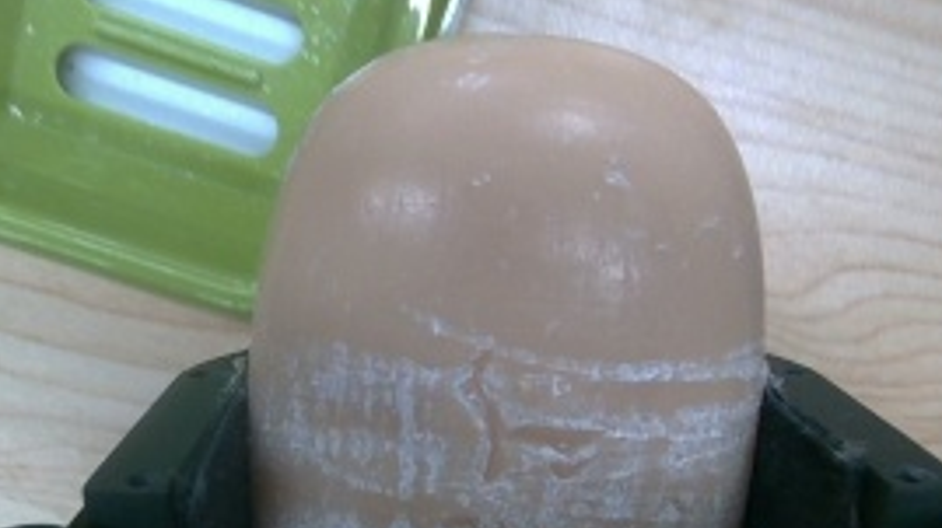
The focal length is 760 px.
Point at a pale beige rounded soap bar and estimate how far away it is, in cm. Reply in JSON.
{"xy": [506, 344], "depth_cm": 7.3}
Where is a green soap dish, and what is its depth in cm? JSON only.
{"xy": [68, 103], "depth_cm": 14.4}
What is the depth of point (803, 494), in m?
0.078
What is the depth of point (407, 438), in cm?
7.5
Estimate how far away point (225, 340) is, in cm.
16.4
